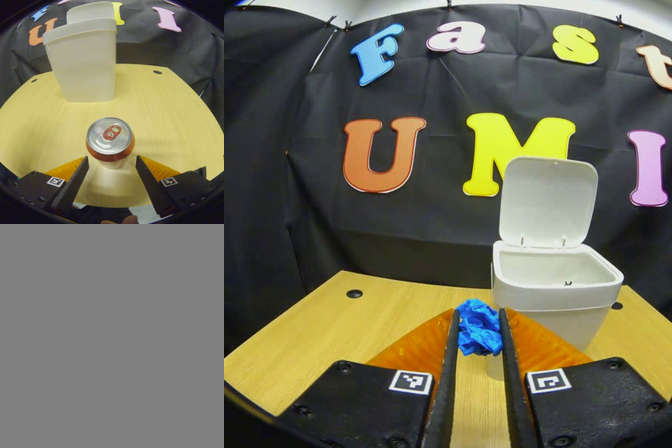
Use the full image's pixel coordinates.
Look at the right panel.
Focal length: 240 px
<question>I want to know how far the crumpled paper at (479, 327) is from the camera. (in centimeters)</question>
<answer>about 12.7 cm</answer>
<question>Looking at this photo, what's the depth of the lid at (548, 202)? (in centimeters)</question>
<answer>about 39.0 cm</answer>
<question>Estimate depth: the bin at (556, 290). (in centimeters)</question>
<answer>about 24.9 cm</answer>
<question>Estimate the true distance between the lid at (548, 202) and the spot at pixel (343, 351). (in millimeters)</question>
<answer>about 593 mm</answer>
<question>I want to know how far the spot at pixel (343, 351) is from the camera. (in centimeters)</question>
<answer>about 44.7 cm</answer>
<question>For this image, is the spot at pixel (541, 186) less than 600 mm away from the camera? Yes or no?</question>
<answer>yes</answer>
